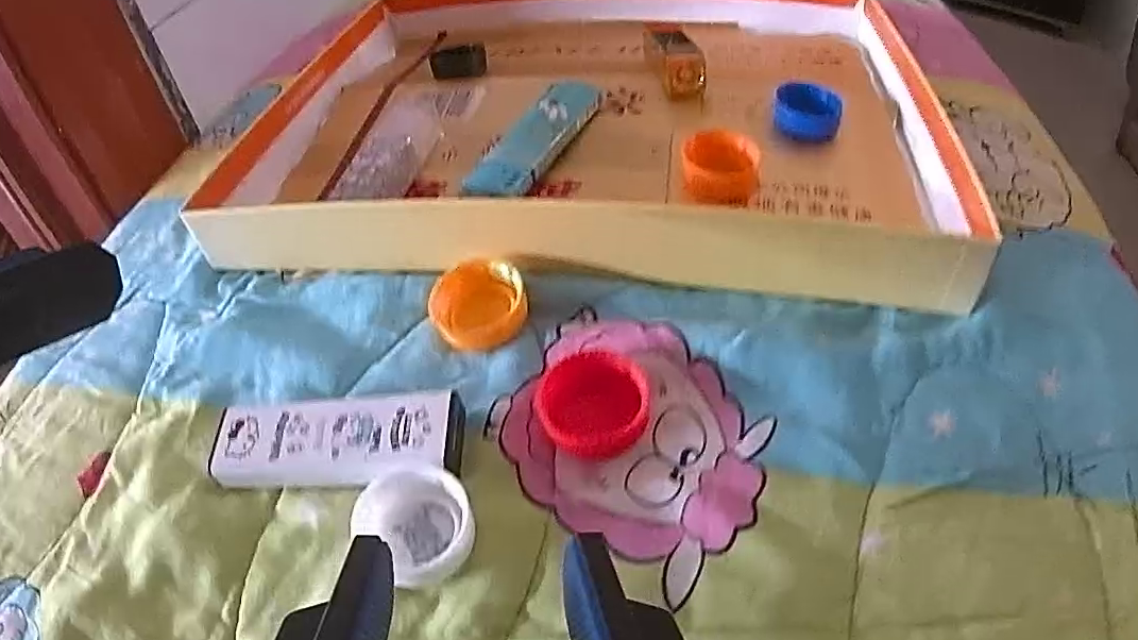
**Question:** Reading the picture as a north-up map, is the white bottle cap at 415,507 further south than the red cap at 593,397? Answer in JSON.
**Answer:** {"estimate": "yes"}

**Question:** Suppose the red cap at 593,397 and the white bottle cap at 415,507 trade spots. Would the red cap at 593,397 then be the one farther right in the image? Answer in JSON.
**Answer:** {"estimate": "no"}

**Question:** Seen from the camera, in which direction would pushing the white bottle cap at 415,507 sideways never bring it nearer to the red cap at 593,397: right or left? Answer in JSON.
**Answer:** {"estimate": "left"}

